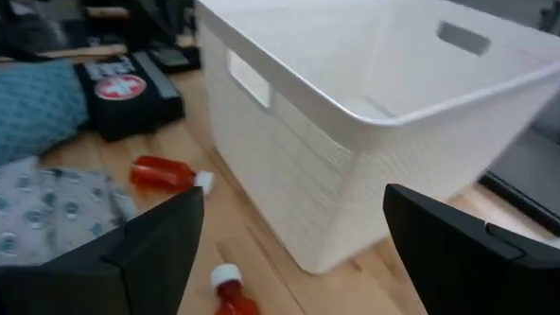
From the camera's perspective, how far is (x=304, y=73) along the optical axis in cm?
50.2

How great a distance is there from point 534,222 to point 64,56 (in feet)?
2.94

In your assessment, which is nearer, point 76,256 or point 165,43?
point 76,256

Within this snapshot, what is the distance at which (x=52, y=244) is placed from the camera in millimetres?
250

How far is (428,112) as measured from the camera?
0.20 m

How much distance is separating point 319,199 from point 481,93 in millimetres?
144

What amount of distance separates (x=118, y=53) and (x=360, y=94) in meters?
0.54

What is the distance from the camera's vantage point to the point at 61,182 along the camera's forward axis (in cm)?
28.9

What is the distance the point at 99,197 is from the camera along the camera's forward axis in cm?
29.7

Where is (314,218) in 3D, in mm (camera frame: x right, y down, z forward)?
(30, 54, 275)

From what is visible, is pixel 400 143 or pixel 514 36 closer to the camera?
pixel 400 143

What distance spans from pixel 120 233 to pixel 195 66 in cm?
64.0

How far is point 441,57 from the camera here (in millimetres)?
476

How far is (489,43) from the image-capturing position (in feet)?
1.37

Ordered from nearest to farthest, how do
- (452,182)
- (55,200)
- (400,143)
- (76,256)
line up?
1. (76,256)
2. (400,143)
3. (55,200)
4. (452,182)

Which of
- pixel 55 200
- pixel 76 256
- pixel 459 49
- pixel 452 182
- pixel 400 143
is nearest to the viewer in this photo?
pixel 76 256

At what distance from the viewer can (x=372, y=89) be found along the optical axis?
0.60 meters

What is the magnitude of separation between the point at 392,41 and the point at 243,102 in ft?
1.15

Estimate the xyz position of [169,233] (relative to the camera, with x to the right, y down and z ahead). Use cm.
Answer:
(-2.8, 1.9, 7.7)

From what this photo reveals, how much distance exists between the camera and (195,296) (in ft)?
1.02

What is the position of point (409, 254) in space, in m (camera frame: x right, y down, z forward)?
(0.039, 0.029, 0.095)

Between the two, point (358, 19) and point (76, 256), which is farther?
point (358, 19)

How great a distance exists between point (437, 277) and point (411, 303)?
29.1 centimetres
